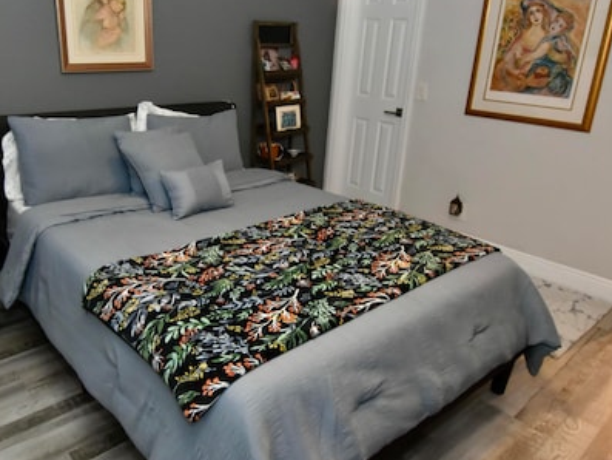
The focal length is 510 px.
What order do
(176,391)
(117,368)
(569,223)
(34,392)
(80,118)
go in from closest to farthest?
(176,391) < (117,368) < (34,392) < (80,118) < (569,223)

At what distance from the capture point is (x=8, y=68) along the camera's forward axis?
2511 mm

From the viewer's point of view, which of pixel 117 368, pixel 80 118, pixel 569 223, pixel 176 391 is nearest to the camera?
pixel 176 391

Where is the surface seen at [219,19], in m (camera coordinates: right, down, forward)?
(-0.59, -1.44, 3.39)

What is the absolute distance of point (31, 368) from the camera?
221cm

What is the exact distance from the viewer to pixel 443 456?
204 centimetres

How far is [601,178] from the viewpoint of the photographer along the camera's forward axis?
10.7 feet

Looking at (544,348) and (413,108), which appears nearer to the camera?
(544,348)

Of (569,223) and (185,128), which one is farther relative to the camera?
(569,223)

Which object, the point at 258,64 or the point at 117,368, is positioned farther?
the point at 258,64

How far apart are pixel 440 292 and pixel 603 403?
3.54 ft

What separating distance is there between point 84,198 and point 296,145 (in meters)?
2.13

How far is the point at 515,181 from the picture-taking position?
359 centimetres

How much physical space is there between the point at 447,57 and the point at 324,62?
999 mm

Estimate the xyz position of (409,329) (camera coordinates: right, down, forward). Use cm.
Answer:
(33, 32, 175)

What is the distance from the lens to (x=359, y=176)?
4465 millimetres

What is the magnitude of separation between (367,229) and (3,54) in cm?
208

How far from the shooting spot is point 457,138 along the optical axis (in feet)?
12.4

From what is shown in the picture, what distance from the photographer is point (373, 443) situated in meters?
1.63

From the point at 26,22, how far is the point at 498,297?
2.64 metres

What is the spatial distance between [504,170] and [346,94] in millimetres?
1417

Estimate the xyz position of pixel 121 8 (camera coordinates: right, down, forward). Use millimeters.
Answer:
(-1093, -1310, 2850)

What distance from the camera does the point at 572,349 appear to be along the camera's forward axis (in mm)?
2836
